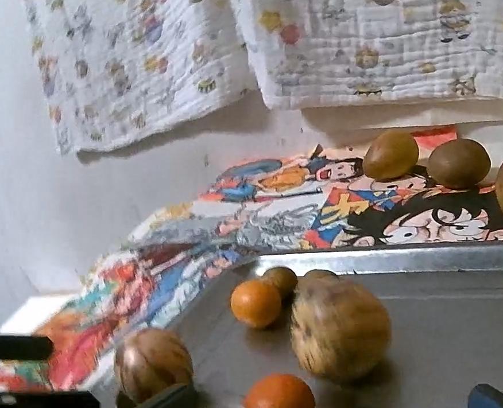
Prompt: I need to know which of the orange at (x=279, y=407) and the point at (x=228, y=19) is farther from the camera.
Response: Depth comparison of the orange at (x=279, y=407) and the point at (x=228, y=19): the farther is the point at (x=228, y=19).

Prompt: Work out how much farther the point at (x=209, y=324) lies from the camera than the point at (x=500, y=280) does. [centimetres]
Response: The range offset of the point at (x=209, y=324) beyond the point at (x=500, y=280) is 7.2cm.

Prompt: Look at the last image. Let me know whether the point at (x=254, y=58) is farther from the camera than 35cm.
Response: yes

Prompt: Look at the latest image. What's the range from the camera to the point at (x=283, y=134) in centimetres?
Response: The distance between the camera and the point at (x=283, y=134) comes out to 65.4cm.

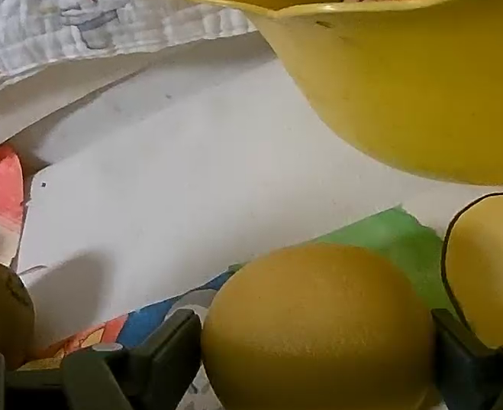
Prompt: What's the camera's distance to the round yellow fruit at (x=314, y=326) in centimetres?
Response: The estimated depth of the round yellow fruit at (x=314, y=326) from the camera is 11.3cm.

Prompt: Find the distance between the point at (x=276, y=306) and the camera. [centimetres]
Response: The point at (x=276, y=306) sits 11.8cm from the camera.

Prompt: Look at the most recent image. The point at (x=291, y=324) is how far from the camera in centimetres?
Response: In camera coordinates, the point at (x=291, y=324) has a depth of 11.5cm.

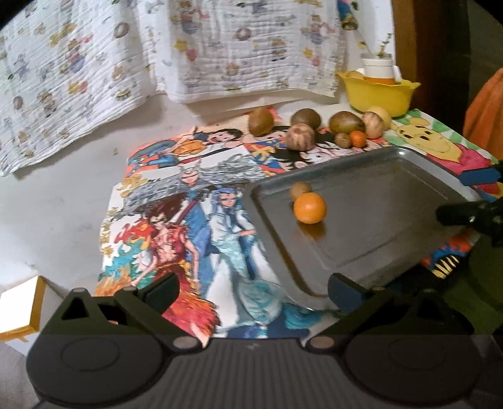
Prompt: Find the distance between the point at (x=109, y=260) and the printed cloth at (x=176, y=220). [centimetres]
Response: Taking depth into account, the point at (x=109, y=260) and the printed cloth at (x=176, y=220) are 10.1cm apart.

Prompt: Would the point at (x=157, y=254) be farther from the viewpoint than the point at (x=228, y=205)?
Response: no

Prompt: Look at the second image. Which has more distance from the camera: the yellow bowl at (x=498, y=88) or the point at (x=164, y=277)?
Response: Between the point at (x=164, y=277) and the yellow bowl at (x=498, y=88), the greater distance from the camera belongs to the point at (x=164, y=277).

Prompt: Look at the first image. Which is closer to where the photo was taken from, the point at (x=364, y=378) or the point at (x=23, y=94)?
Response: Of the point at (x=364, y=378) and the point at (x=23, y=94), the lower depth value goes to the point at (x=364, y=378).

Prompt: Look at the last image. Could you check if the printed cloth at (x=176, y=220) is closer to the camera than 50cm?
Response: yes

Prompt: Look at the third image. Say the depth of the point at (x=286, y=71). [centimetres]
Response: Seen from the camera, the point at (x=286, y=71) lies at a depth of 46.9cm.

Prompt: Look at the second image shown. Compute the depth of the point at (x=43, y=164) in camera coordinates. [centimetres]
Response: Looking through the camera, the point at (x=43, y=164) is about 34.7cm away.

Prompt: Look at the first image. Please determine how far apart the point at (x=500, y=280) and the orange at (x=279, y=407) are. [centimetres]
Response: The distance of the point at (x=500, y=280) from the orange at (x=279, y=407) is about 17.0cm.

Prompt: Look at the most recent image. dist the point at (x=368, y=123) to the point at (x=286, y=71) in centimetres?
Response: Going straight from the point at (x=368, y=123) to the point at (x=286, y=71) covers 24.0cm.

